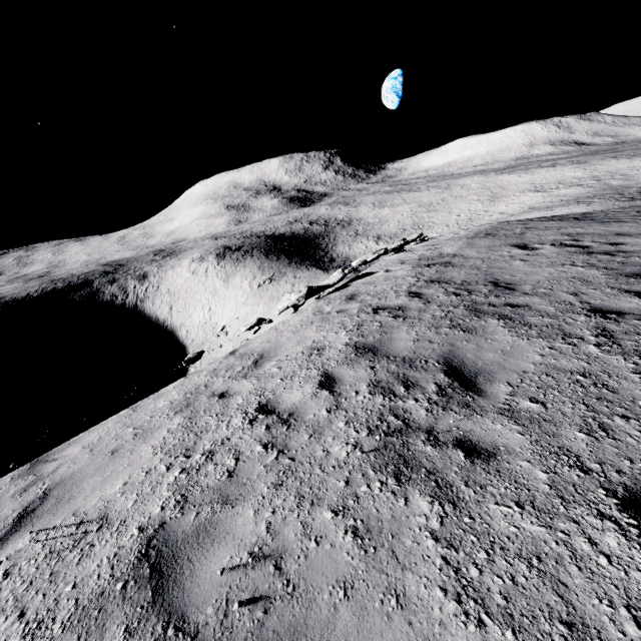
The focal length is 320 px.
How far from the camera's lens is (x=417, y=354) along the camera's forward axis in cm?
531

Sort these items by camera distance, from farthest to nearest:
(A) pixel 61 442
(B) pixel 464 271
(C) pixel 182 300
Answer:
(C) pixel 182 300, (A) pixel 61 442, (B) pixel 464 271

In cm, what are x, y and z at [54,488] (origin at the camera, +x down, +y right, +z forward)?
(227, -360, 434)

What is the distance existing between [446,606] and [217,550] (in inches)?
73.8

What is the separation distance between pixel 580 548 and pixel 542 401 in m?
1.75

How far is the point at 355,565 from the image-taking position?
248cm

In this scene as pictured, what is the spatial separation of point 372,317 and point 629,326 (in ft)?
14.1

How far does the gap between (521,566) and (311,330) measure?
611cm

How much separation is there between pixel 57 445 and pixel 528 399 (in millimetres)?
57288

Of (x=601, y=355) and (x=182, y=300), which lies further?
(x=182, y=300)

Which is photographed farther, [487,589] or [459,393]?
[459,393]

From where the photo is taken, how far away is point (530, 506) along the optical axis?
8.66 feet

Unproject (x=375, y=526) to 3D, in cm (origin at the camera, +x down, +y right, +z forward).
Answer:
(176, 47, 274)

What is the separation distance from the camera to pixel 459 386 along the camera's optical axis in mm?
4297

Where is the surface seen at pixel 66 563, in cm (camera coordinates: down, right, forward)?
(232, -242, 306)

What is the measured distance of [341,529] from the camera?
2.78 meters

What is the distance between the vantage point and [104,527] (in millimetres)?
3373

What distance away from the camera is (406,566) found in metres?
2.41

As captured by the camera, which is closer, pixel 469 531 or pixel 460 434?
pixel 469 531

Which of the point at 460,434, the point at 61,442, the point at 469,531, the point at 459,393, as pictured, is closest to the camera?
the point at 469,531

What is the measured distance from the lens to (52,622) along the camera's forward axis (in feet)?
8.32

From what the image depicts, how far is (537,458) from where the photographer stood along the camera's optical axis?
3043 millimetres

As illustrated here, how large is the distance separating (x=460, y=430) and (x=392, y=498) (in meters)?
1.16
